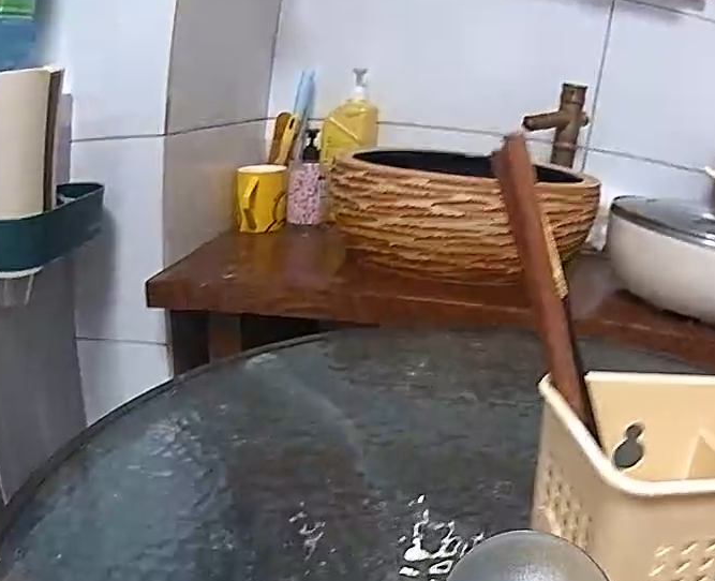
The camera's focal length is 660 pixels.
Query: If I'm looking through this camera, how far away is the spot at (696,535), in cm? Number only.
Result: 15
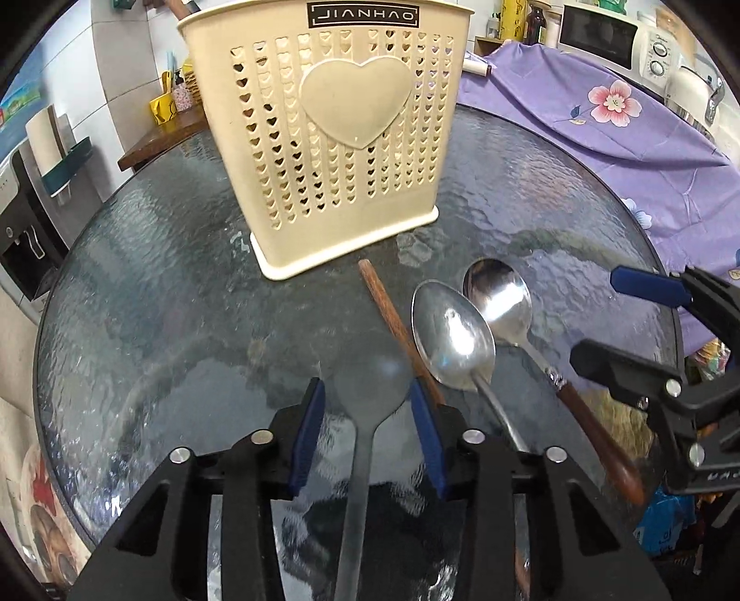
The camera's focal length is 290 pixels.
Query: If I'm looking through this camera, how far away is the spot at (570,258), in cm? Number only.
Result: 19
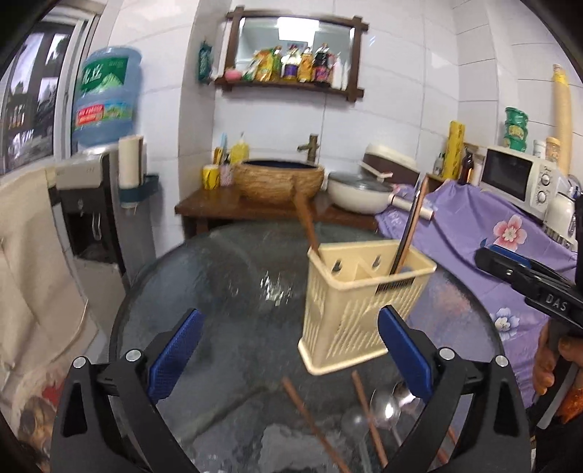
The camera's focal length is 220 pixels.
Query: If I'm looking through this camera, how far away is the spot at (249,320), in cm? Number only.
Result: 34
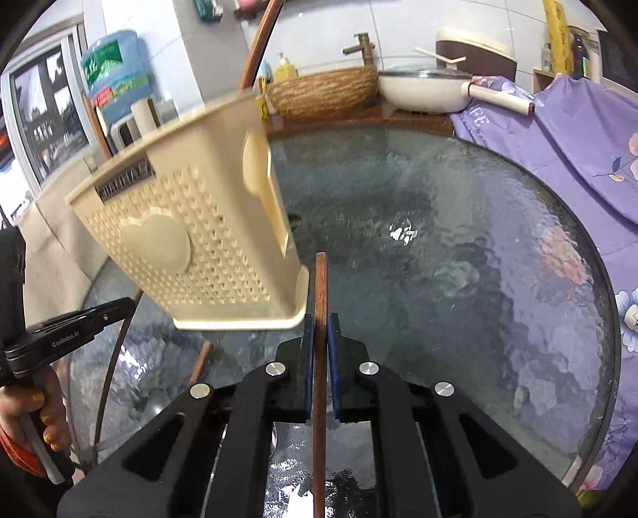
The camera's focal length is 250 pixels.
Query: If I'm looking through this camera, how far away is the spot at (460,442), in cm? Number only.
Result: 4
